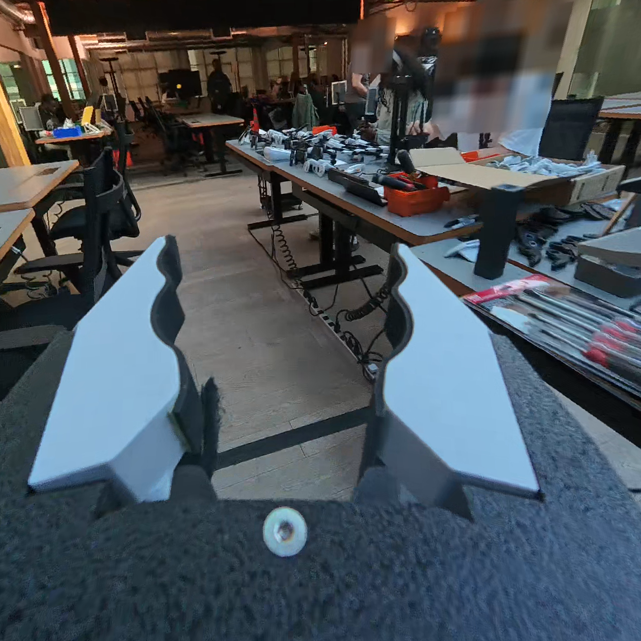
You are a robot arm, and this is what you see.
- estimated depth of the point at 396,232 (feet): 3.5
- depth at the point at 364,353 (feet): 5.4
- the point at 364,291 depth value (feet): 7.4
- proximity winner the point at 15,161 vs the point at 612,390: point at 612,390
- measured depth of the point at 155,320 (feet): 0.3
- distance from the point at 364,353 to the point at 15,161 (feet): 15.3
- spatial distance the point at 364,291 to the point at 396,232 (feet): 3.9
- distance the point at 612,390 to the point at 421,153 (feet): 3.1
